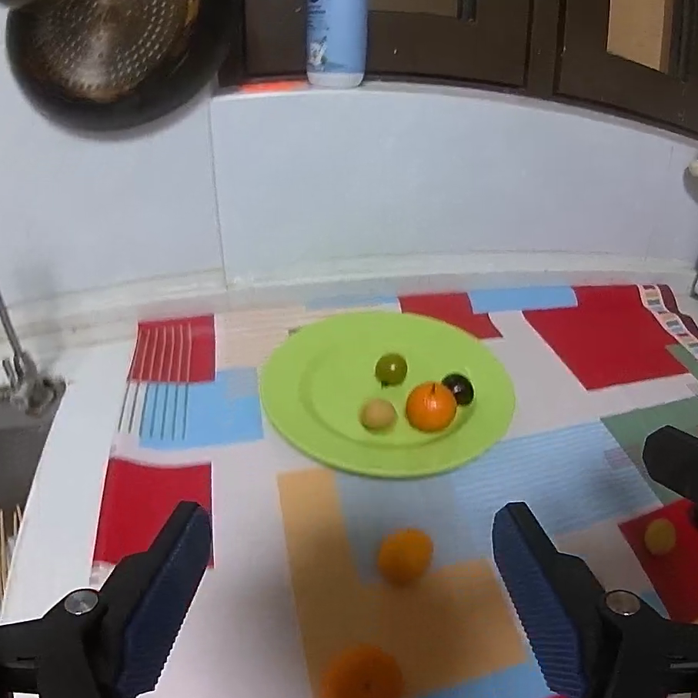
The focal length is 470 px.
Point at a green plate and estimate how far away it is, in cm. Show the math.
Location: (316, 382)
Edge pixels: (260, 394), (513, 394)
Apparent size = 513 - 260 = 253 px
Actual size ~ 21.7 cm
Distance = focal length * actual size / apparent size = 470 * 21.7 / 253 = 40.3 cm
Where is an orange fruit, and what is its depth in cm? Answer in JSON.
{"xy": [363, 681], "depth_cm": 19.9}
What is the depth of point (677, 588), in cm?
25.7
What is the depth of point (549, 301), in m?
0.55
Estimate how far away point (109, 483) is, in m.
0.31
